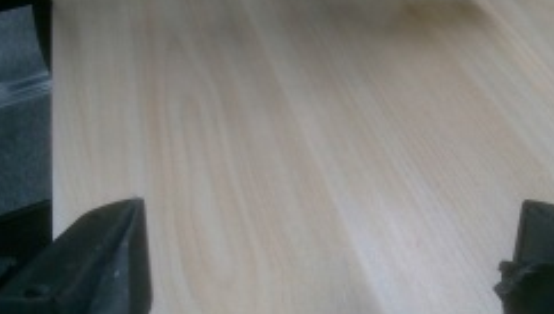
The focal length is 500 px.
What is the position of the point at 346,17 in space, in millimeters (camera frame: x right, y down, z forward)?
(36, -72, 264)

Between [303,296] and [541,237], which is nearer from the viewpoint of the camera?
[541,237]

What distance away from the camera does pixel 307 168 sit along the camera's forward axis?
0.201 meters

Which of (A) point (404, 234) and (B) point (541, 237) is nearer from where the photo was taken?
(B) point (541, 237)

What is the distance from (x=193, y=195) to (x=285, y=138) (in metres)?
0.046

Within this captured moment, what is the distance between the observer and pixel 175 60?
257 millimetres

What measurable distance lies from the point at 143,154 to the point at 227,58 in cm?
6.9

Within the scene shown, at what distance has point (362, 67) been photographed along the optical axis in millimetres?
237

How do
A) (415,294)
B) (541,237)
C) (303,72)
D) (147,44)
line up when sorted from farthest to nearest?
(147,44) > (303,72) > (415,294) > (541,237)

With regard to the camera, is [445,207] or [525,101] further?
[525,101]

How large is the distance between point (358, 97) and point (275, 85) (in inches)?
1.53

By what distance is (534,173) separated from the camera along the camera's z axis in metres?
0.187

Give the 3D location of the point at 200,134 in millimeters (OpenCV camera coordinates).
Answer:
(-34, -10, 221)

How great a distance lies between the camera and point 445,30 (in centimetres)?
24.7

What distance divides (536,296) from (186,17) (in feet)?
0.786

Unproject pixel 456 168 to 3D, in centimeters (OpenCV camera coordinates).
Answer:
(7.0, 0.5, 19.2)

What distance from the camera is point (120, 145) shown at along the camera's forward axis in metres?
0.222

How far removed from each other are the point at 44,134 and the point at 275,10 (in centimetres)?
102.3

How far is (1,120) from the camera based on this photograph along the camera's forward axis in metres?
1.195

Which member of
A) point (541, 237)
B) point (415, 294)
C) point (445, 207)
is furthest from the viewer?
point (445, 207)

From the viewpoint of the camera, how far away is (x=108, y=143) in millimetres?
224

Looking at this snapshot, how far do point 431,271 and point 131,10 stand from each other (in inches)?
8.71

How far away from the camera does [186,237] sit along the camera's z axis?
0.612 ft
